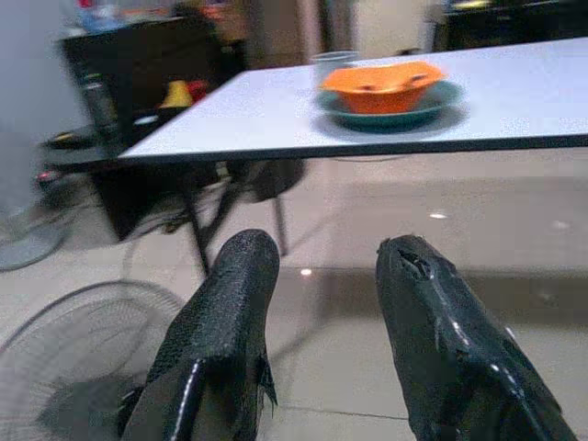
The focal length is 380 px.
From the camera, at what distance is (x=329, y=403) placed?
902 millimetres

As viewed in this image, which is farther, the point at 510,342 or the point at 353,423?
the point at 353,423

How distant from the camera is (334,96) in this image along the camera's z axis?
2.015 ft

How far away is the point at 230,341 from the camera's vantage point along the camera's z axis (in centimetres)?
6.0

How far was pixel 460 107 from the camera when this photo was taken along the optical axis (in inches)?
23.89

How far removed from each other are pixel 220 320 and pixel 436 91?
0.650 m

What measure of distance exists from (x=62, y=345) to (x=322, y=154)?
578 millimetres

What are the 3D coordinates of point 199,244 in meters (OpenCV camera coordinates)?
(-0.183, 0.044, 0.706)

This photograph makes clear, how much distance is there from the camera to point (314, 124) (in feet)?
1.990

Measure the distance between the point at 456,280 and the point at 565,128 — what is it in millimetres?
549

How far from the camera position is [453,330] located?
0.203 feet

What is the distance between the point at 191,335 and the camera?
61mm

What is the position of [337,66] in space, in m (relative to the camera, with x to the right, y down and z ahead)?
(0.073, -0.280, 0.678)

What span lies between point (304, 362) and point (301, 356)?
0.018 meters

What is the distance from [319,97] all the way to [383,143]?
178mm

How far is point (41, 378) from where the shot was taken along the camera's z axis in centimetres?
65.8

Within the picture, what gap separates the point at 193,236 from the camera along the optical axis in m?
0.702

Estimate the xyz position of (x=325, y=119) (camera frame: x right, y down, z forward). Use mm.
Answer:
(47, -167, 617)

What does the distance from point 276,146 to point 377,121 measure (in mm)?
147
